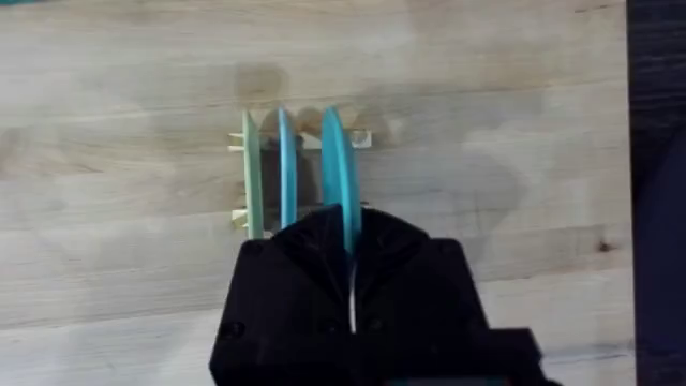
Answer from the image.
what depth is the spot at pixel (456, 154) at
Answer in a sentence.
Along the camera's viewing axis, the spot at pixel (456, 154) is 37.4 centimeters out.

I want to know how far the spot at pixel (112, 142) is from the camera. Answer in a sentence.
Looking through the camera, the spot at pixel (112, 142) is about 35.3 centimeters away.

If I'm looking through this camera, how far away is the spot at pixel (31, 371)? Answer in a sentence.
The distance between the camera and the spot at pixel (31, 371) comes out to 36.4 centimeters.

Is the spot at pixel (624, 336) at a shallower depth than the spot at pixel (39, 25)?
No

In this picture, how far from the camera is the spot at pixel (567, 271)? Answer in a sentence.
In camera coordinates, the spot at pixel (567, 271) has a depth of 39.0 centimeters.

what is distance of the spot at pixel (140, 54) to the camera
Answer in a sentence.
The distance between the lens and the spot at pixel (140, 54) is 34.9 centimeters.

